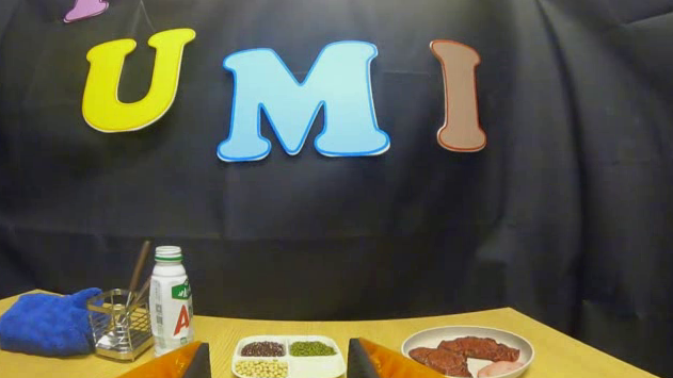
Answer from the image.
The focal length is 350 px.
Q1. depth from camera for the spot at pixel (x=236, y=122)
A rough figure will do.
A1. The depth is 72 cm.

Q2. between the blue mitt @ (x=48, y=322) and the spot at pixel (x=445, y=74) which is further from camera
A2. The spot at pixel (x=445, y=74), by depth.

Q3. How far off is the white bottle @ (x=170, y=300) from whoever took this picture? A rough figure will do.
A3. Looks like 41 cm.

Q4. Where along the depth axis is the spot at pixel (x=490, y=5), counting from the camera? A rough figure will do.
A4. 79 cm, roughly.

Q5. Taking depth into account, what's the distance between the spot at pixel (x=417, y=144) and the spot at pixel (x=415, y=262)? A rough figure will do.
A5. About 29 cm, straight-line.

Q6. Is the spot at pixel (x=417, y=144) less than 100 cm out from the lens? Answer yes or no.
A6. Yes.

